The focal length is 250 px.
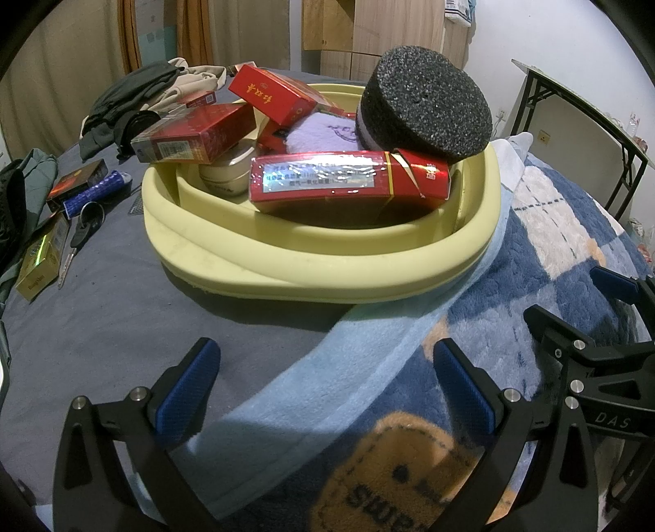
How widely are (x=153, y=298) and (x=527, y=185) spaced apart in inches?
12.88

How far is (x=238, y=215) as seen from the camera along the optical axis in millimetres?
110

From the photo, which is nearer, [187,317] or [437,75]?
[437,75]

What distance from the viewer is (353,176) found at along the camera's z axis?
0.097m

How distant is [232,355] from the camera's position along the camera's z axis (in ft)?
0.339

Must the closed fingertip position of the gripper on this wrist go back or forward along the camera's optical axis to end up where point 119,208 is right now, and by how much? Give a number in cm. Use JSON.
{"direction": "forward", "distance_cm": 2.7}

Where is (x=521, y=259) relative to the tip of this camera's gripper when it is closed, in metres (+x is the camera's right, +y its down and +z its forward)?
(0.140, -0.040, 0.008)

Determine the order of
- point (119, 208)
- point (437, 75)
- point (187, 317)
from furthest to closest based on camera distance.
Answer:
point (119, 208), point (187, 317), point (437, 75)

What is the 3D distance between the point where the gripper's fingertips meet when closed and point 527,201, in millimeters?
220

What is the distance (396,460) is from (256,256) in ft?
0.326

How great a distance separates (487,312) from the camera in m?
0.115

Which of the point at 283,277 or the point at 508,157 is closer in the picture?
the point at 283,277

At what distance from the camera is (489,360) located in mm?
97

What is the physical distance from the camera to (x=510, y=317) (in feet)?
0.366

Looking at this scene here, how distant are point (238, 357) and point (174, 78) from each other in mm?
479

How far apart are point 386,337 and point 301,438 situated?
52mm

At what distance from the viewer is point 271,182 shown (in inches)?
3.79

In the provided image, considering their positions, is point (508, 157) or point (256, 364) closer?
point (256, 364)

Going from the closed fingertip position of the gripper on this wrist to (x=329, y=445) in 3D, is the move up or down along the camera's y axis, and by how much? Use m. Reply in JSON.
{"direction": "down", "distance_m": 0.035}

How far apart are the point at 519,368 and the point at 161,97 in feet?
1.799

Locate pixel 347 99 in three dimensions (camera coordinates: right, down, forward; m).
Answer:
(0.025, -0.183, 0.231)

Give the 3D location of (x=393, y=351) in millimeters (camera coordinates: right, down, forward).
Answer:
(28, 34, 96)

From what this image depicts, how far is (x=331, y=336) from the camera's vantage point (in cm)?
9.9

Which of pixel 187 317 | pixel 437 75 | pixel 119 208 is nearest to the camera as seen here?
pixel 437 75

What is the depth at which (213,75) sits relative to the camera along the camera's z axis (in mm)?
337

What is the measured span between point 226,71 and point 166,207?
0.458 m

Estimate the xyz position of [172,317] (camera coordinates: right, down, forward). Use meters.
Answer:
(-0.078, 0.026, 0.112)
